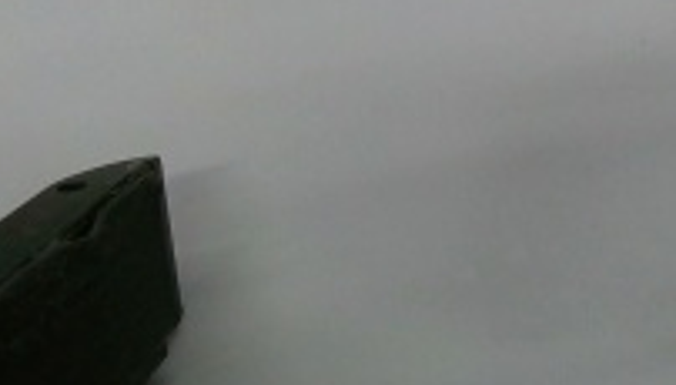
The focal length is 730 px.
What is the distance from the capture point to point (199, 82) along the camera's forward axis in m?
0.131

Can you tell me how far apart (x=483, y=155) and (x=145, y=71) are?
0.200 ft

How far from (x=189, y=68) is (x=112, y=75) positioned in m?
0.013

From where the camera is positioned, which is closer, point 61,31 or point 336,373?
point 336,373

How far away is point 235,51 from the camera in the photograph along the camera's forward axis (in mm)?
132

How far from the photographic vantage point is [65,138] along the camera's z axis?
0.414 ft

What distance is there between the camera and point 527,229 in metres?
0.112

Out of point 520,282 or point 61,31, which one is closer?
point 520,282

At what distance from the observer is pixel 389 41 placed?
0.128 metres

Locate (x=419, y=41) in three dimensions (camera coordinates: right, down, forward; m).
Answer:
(0.015, -0.027, 0.127)

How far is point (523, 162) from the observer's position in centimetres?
11.6

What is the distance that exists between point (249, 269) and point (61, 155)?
0.108 feet

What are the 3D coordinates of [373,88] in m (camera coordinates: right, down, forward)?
(0.006, -0.018, 0.125)

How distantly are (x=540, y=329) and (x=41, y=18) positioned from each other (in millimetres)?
104

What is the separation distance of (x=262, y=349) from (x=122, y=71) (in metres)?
0.056

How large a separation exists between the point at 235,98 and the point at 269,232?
0.026 m

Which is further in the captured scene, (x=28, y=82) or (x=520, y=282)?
(x=28, y=82)

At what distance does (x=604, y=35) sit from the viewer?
4.79 inches

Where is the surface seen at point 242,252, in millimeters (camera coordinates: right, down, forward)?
(-14, 9, 114)

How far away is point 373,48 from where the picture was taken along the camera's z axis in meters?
0.128

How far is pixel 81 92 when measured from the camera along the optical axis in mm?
133
